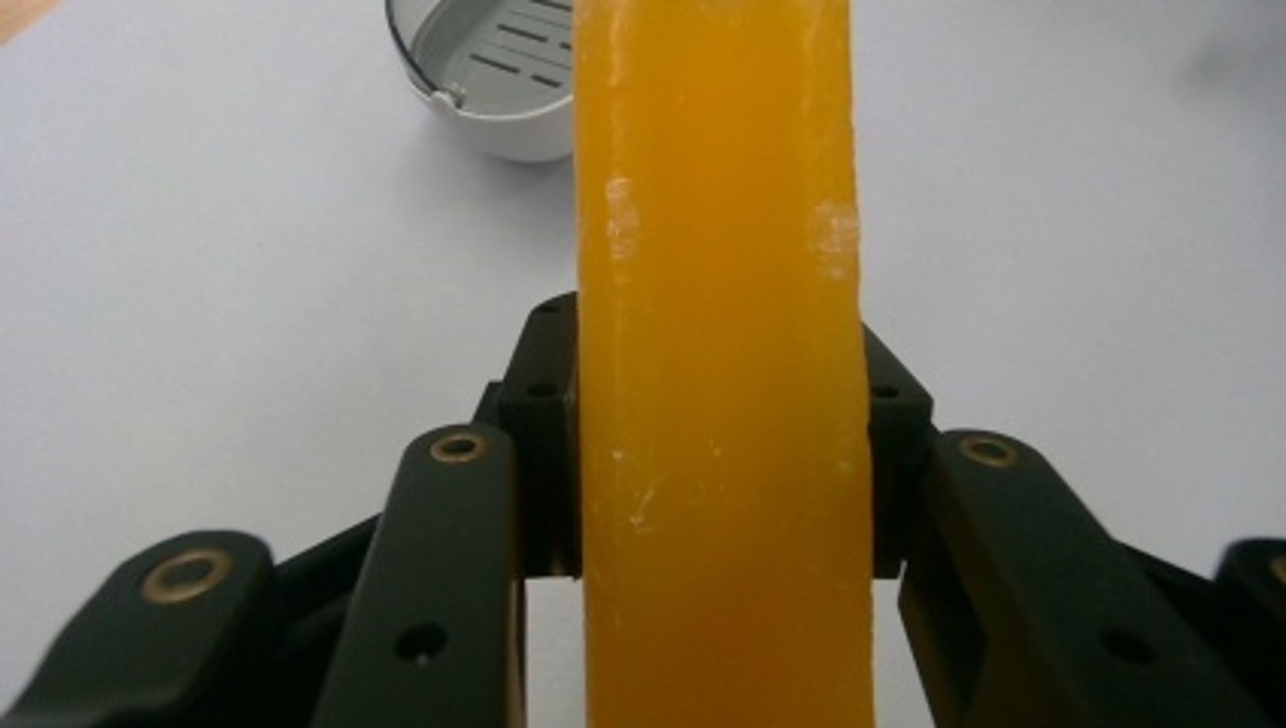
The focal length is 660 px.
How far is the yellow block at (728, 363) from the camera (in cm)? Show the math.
True size: about 3.3 cm
Edges: (579, 366), (861, 361)
Size in pixels = sqrt((861 - 579)^2 + (366 - 361)^2) = 282 px
Distance from the camera = focal length * true size / size in pixels = 660 * 3.3 / 282 = 7.7 cm
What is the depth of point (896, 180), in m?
0.25
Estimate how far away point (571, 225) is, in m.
0.25
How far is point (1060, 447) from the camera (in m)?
0.22
